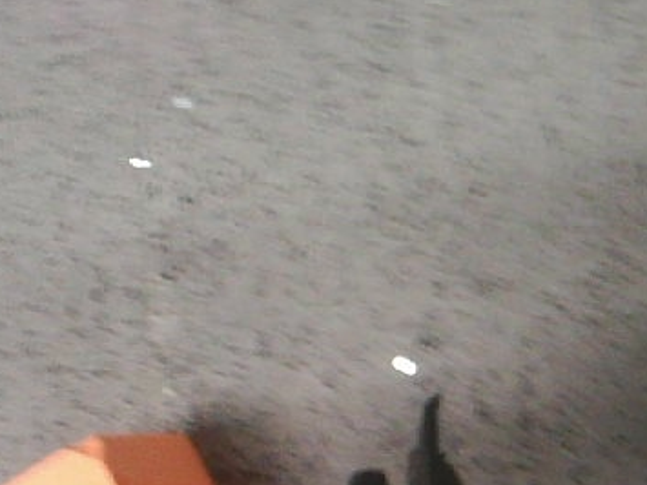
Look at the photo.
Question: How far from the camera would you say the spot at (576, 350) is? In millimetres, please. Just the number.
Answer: 248

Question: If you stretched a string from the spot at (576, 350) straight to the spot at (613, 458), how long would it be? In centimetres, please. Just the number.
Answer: 3.1

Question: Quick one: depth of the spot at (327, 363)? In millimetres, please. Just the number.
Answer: 263

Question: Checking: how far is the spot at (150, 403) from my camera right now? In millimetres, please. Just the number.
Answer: 272

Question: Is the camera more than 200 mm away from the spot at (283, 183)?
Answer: Yep

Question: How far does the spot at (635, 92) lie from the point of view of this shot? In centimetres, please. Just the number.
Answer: 26.1

